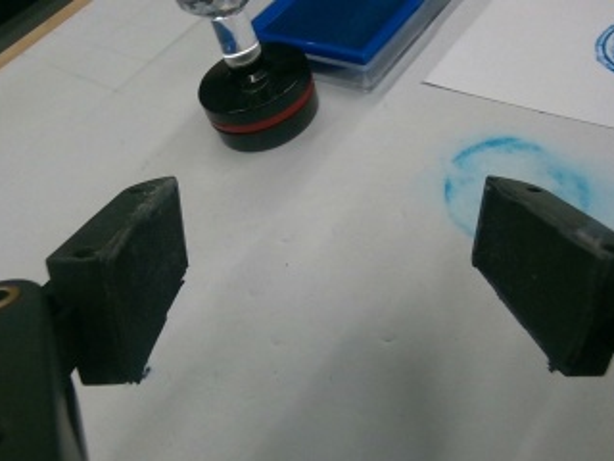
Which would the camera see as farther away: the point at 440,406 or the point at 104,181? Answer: The point at 104,181 is the more distant one.
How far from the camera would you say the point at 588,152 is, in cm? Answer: Estimated at 14.6 centimetres.
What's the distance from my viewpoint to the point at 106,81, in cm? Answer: Depth: 27.6 centimetres.
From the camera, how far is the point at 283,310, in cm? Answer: Approximately 14.3 centimetres.
